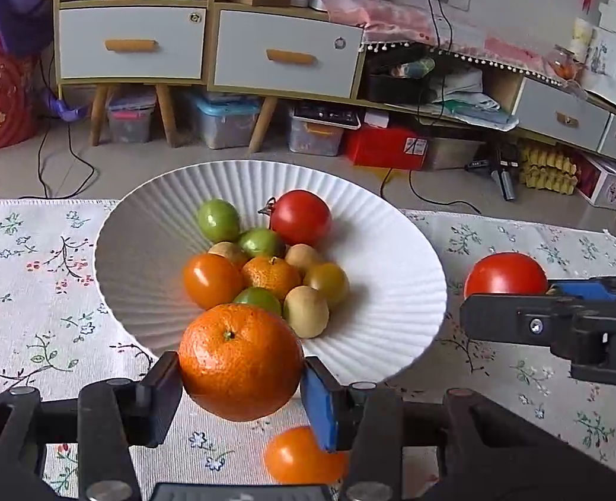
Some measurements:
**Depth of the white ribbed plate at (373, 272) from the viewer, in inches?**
11.2 in.

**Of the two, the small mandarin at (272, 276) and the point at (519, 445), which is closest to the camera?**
The point at (519, 445).

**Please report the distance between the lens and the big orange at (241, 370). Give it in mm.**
130 mm.

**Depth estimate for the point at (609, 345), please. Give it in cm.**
9.6 cm.

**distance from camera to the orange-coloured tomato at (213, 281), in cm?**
23.1 cm.

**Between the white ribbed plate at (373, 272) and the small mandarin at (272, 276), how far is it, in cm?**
7.5 cm.

